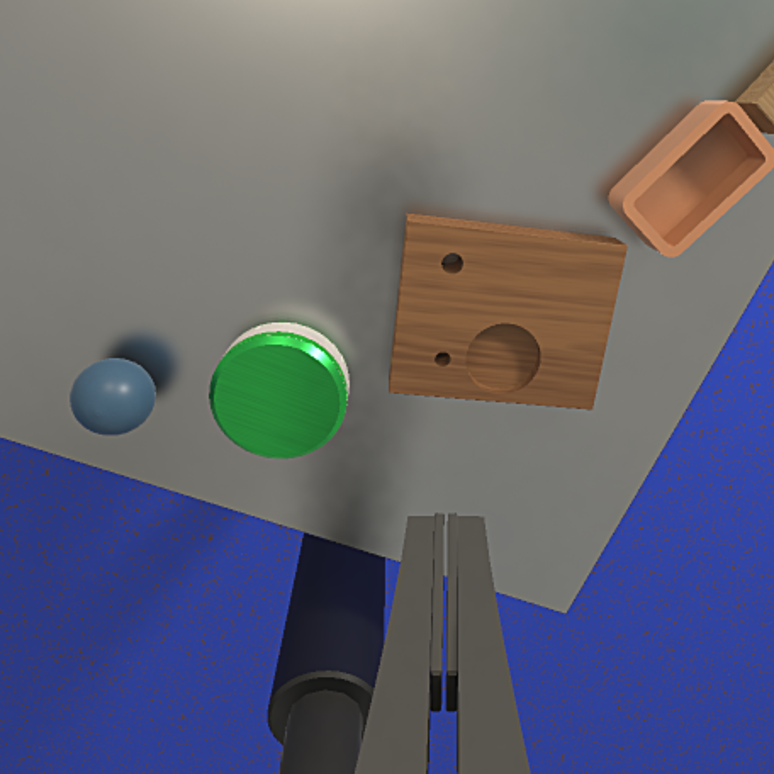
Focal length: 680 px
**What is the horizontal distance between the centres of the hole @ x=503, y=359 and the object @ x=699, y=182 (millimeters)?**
161mm

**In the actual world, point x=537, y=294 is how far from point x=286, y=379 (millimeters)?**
164mm

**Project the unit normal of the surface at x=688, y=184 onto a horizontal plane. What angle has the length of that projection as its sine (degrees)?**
0°

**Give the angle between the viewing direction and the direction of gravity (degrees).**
24°

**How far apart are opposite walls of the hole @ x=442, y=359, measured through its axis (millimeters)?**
10mm

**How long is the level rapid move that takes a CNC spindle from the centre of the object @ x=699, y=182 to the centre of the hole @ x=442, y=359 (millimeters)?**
190mm

